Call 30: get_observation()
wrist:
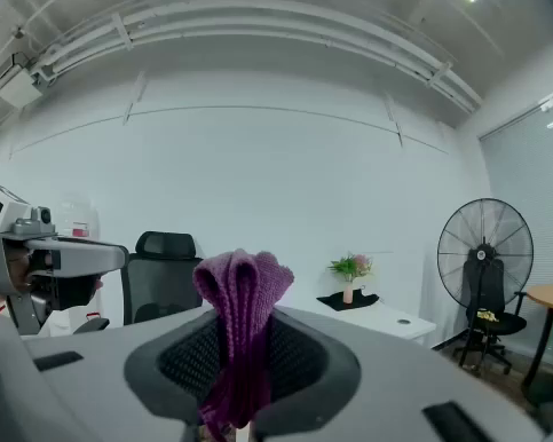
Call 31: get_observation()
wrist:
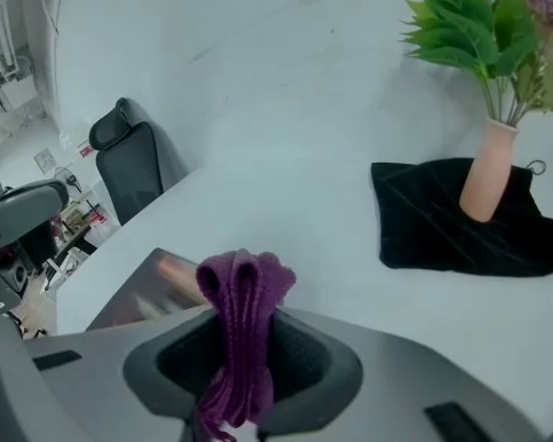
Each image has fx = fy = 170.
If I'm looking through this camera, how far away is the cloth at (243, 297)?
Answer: 3.5 inches
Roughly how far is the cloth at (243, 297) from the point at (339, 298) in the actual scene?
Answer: 4.6 inches
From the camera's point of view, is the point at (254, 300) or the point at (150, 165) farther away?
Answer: the point at (150, 165)
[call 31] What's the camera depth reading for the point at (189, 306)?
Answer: 6.7 inches
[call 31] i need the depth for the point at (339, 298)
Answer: 6.5 inches
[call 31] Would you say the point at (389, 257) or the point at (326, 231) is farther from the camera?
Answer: the point at (326, 231)
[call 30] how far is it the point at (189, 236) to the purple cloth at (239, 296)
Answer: 41.4 inches
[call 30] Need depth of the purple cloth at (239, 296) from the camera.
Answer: 3.7 inches
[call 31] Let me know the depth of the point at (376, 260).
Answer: 7.3 inches
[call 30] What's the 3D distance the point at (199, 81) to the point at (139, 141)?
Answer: 30.7 inches
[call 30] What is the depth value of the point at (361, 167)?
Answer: 52.7 inches
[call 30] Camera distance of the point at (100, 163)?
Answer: 38.0 inches
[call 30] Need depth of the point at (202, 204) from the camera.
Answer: 42.7 inches
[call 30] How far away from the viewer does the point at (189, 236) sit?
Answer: 39.5 inches
